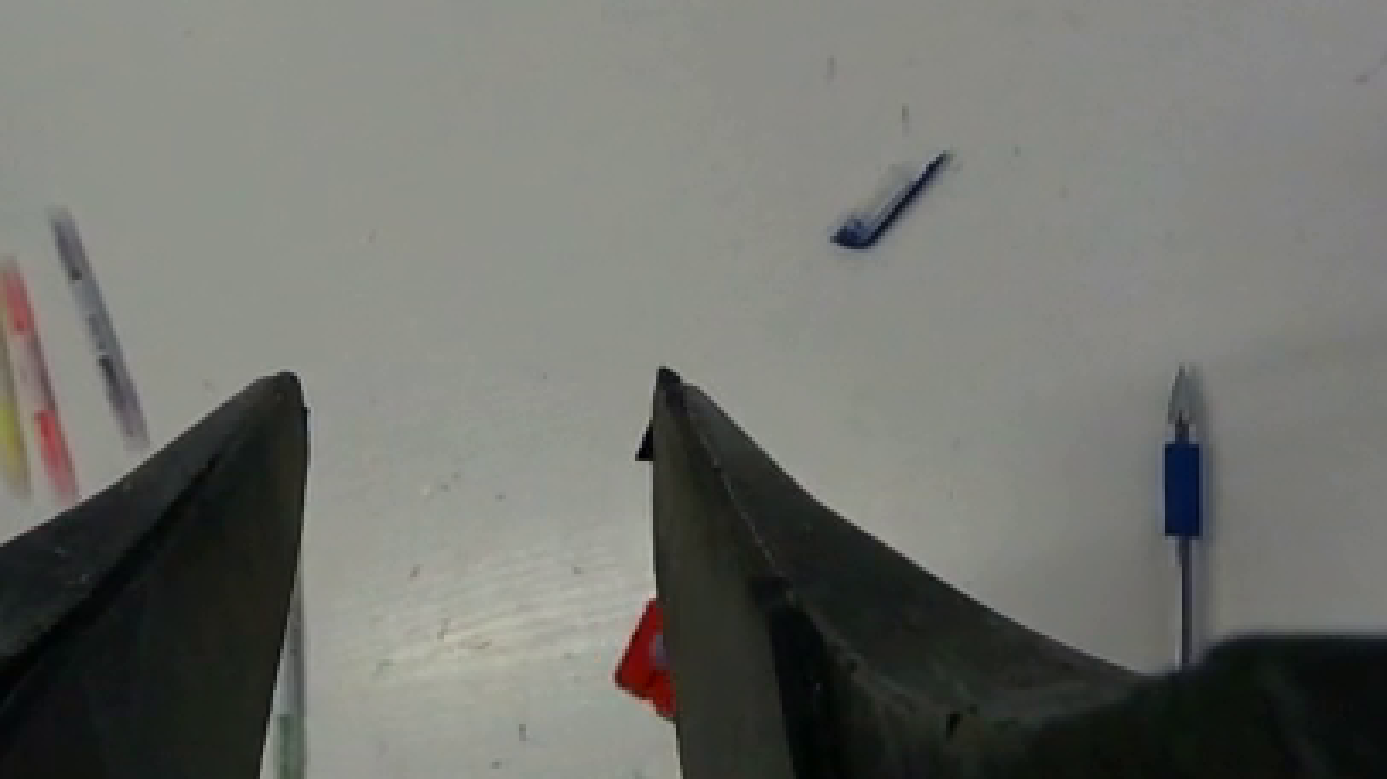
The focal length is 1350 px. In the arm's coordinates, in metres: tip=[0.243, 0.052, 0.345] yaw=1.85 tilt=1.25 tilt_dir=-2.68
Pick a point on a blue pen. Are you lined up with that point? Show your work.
Blue pen: at (1187, 456)
Going straight down, the gripper lands at: (1037, 604)
Offset right in the picture ~ 0.051 m
Offset up in the picture ~ 0.043 m
Picture right, in the arm's axes = (cos(yaw), sin(yaw)) = (cos(1.85), sin(1.85)) = (-0.276, 0.961)
Picture up, in the arm's axes = (-sin(yaw), cos(yaw)) = (-0.961, -0.276)
Move = offset right * picture right + offset up * picture up = 0.051 * (-0.276, 0.961) + 0.043 * (-0.961, -0.276) = (-0.055, 0.037) m
New position = tip + move = (0.243, 0.052) + (-0.055, 0.037) = (0.188, 0.089) m
Length of the move = sqrt((-0.055)**2 + 0.037**2) = 0.066 m
Lined up (within 0.02 m)? 0.066 >= 0.02, so no
